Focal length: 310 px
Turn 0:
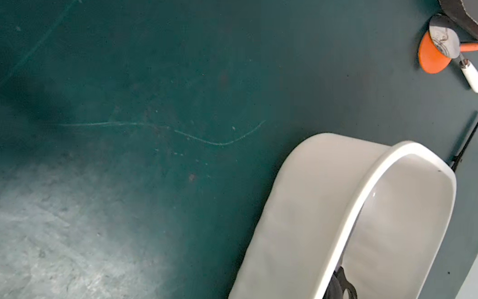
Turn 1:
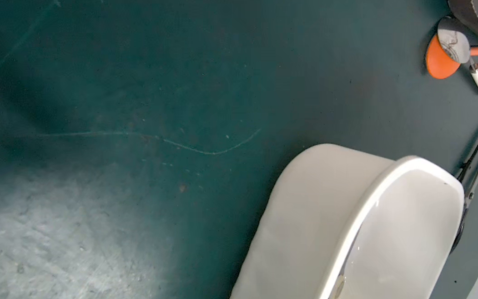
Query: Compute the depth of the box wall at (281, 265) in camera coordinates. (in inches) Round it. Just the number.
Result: 6
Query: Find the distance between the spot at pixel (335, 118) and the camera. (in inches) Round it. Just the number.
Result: 8
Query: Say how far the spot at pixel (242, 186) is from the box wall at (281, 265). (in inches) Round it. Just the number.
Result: 2
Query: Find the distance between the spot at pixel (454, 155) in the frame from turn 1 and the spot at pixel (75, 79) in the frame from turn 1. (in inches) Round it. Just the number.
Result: 16
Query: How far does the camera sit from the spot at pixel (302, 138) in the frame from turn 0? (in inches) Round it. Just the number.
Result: 8
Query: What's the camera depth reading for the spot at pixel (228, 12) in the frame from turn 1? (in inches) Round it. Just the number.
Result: 6
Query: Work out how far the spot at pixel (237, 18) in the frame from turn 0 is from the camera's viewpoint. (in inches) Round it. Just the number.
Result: 6
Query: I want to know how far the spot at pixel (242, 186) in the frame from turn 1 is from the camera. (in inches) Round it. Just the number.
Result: 7
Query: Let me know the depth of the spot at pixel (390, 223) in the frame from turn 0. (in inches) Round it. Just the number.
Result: 10
